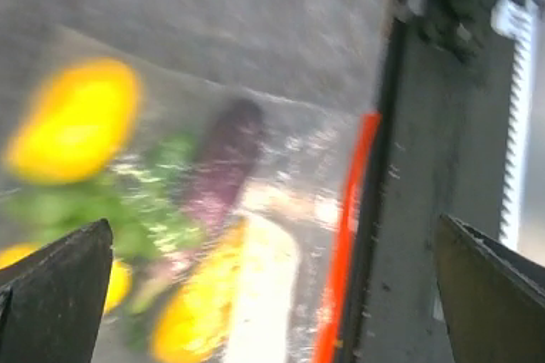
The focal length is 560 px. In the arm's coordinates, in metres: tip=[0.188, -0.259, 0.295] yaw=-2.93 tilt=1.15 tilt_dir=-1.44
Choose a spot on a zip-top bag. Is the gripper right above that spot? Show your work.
Zip-top bag: pixel (171, 261)
Where the gripper would land: (213, 279)
Offset right in the picture ≈ -0.027 m
Offset up in the picture ≈ 0.011 m
Picture right, in the arm's axes = (cos(yaw), sin(yaw)) = (cos(-2.93), sin(-2.93)) = (-0.978, -0.210)
Picture up, in the arm's axes = (-sin(yaw), cos(yaw)) = (0.210, -0.978)
Move = offset right × picture right + offset up × picture up = -0.027 × (-0.978, -0.210) + 0.011 × (0.210, -0.978) = (0.029, -0.005) m
Goal = tip + move = (0.188, -0.259) + (0.029, -0.005) = (0.217, -0.264) m
Distance to move = √(0.029² + (-0.005)²) = 0.029 m
Lined up (within 0.02 m)? 0.029 ≥ 0.02, so no
